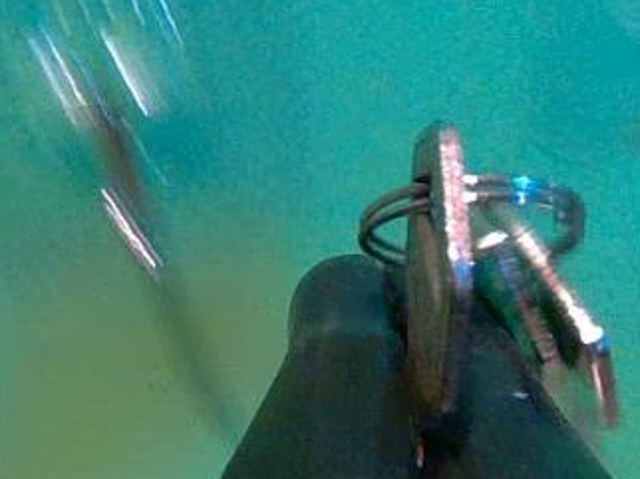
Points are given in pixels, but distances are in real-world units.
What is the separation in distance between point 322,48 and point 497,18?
29mm

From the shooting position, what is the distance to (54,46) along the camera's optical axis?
0.426ft

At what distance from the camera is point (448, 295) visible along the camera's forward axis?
0.070 meters

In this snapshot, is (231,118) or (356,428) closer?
(356,428)

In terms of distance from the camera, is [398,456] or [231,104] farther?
[231,104]

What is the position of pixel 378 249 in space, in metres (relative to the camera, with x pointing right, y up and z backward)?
(0.009, -0.002, -0.122)

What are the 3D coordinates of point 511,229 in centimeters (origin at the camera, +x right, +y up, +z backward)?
(2.5, 0.1, -10.6)

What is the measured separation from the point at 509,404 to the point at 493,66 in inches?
3.14

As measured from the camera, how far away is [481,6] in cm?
13.0

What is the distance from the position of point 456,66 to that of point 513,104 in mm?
12

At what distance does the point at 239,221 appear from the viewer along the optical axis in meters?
0.145

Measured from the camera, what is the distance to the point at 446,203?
0.074m

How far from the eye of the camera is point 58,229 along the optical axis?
5.64 inches

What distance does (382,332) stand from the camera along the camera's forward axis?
79 mm

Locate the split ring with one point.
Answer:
(476, 193)

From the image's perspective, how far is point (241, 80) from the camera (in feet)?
0.444
